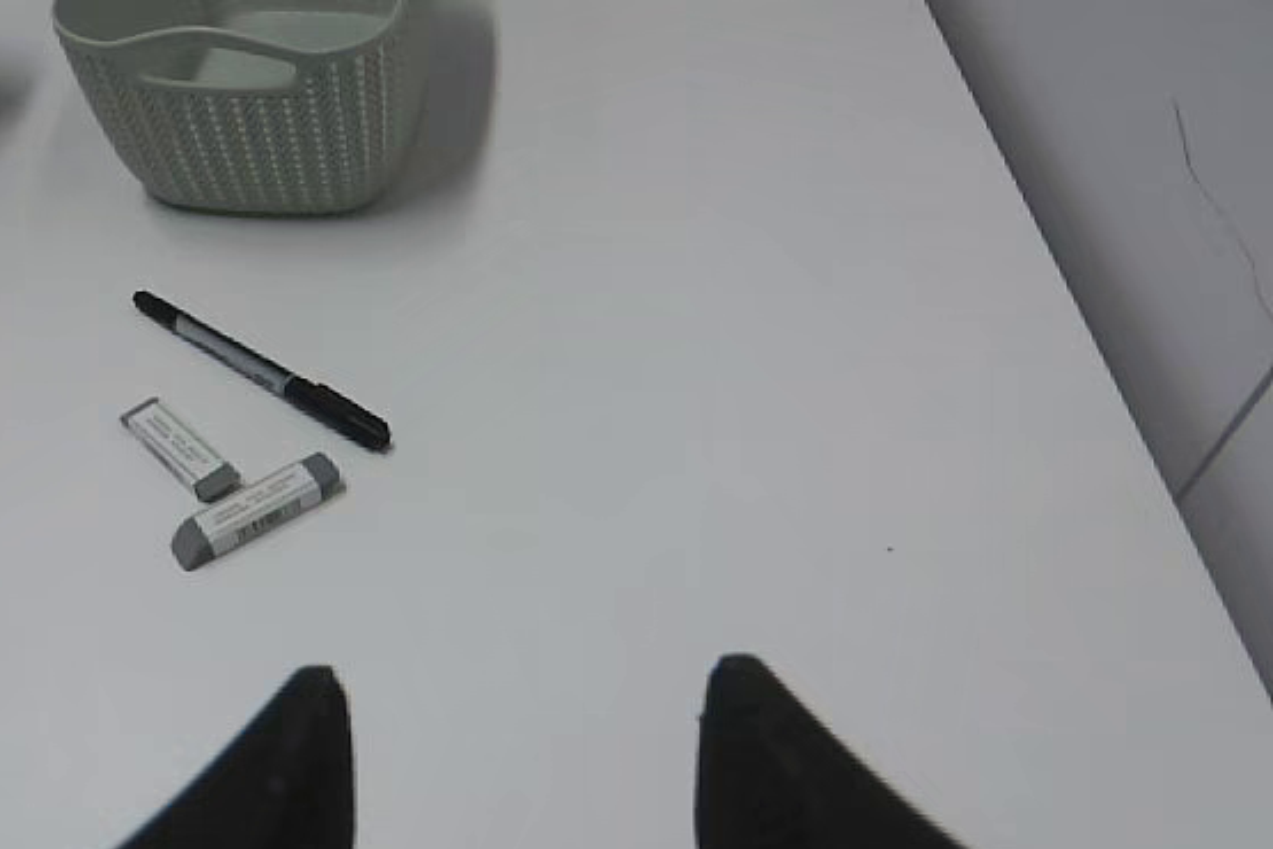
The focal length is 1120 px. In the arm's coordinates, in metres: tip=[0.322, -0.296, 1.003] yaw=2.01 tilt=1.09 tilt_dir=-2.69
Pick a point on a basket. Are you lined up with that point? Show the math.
Basket: pixel (237, 102)
Where the gripper would land if lowered straight down: below the image
Error right in the image ≈ -0.117 m
Error up in the image ≈ 0.367 m
Image right, in the arm's axes = (cos(yaw), sin(yaw)) = (cos(2.01), sin(2.01)) = (-0.425, 0.905)
Image up, in the arm's axes = (-sin(yaw), cos(yaw)) = (-0.905, -0.425)
Move = error right × image right + error up × image up = -0.117 × (-0.425, 0.905) + 0.367 × (-0.905, -0.425) = (-0.282, -0.262) m
Goal = tip + move = (0.322, -0.296) + (-0.282, -0.262) = (0.040, -0.558) m
Length of the move = √((-0.282)² + (-0.262)²) = 0.385 m
Lined up (within 0.02 m)? 0.385 ≥ 0.02, so no
